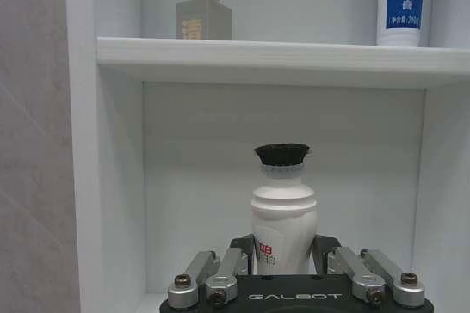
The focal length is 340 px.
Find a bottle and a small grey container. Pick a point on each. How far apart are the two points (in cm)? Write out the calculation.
Bottle: pixel (283, 204), depth ≈ 18.8 cm
Small grey container: pixel (202, 17), depth ≈ 25.8 cm
Gap in the image plane ≈ 14.7 cm
Depth gap = 25.8 - 18.8 = 7.0 cm
Total distance = √(gap in the image plane² + depth gap²) = √(14.7² + 7.0²) = 16.3 cm
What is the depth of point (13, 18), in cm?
31.8
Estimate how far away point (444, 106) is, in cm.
28.6
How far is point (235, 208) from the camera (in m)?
0.335
